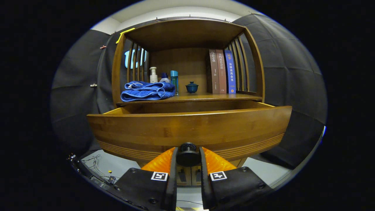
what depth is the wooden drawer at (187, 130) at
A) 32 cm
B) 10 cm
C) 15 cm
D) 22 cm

C) 15 cm

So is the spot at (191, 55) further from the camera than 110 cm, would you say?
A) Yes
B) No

B) No

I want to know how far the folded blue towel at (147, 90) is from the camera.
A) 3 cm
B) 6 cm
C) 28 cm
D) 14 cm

C) 28 cm

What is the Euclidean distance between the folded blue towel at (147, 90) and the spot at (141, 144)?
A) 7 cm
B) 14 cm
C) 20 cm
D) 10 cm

C) 20 cm

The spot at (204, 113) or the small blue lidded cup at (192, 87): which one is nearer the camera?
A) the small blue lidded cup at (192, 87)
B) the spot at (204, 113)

B) the spot at (204, 113)

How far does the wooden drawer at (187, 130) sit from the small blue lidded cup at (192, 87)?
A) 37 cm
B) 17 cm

A) 37 cm

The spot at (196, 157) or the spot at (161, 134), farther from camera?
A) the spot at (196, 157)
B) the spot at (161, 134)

B) the spot at (161, 134)

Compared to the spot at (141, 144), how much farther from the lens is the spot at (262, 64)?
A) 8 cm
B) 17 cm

A) 8 cm

